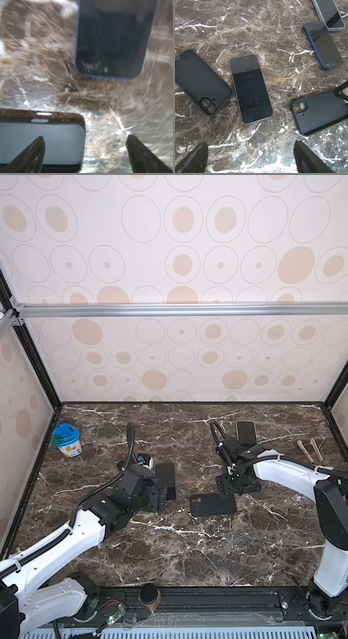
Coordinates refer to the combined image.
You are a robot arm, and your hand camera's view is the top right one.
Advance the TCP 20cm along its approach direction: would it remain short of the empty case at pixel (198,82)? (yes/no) no
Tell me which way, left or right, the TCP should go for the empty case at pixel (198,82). left
